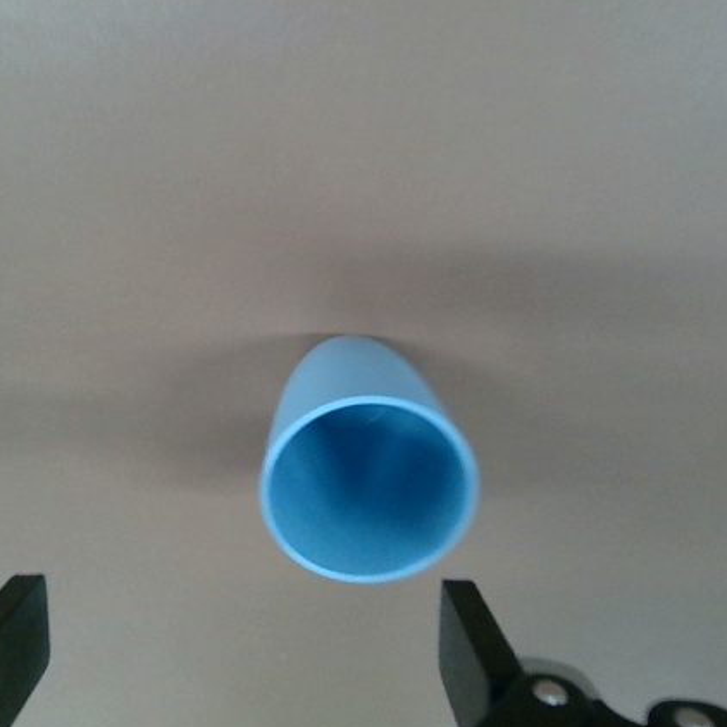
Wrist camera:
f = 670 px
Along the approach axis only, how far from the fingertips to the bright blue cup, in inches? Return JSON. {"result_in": 5.2}
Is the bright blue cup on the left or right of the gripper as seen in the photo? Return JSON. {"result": "right"}
